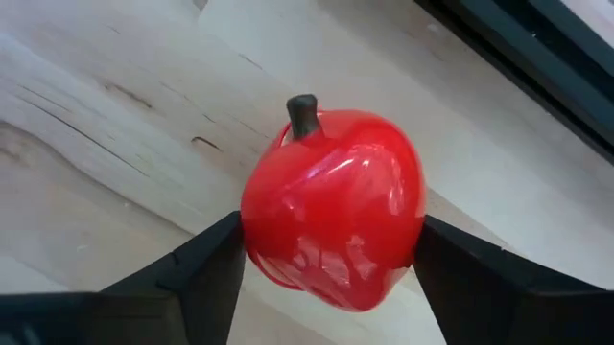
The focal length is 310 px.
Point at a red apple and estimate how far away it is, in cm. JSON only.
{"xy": [330, 220], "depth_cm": 8.2}
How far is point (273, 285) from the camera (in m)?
0.145
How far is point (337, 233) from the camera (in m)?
0.082
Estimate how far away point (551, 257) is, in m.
0.144
